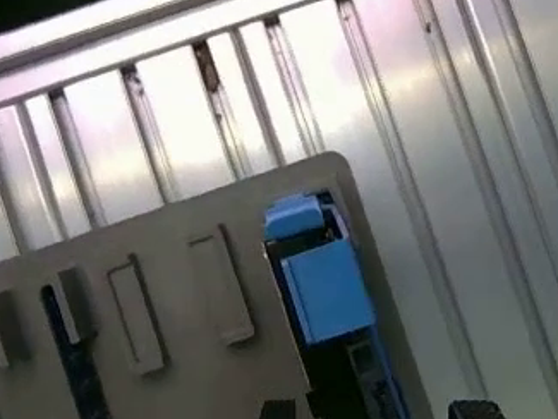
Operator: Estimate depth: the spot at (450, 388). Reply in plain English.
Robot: Around 35.5 centimeters.
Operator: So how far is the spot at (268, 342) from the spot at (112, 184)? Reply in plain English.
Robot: Looks like 11.6 centimeters.
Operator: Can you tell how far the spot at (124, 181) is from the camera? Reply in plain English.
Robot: It's 36.5 centimeters away.
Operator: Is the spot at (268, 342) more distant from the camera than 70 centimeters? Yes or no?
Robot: No.
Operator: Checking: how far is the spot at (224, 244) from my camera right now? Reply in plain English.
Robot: About 34.2 centimeters.
